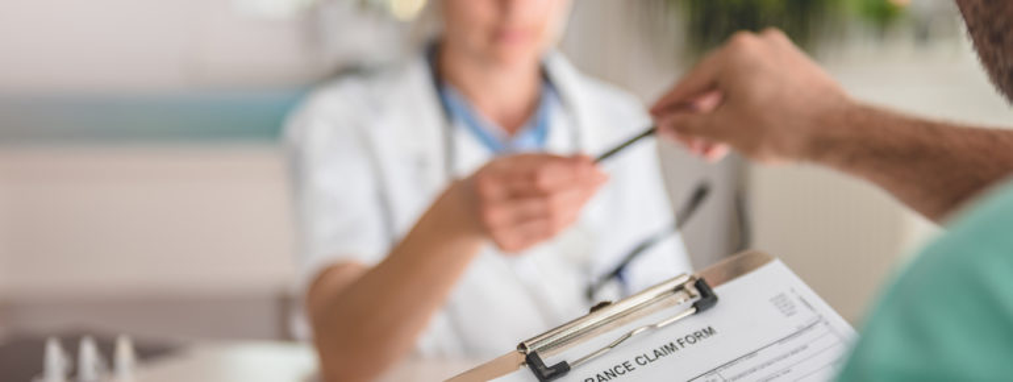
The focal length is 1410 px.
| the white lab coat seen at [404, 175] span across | 0.45 m |
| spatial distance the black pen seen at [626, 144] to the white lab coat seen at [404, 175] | 0.50 m |
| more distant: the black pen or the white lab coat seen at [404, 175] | the white lab coat |
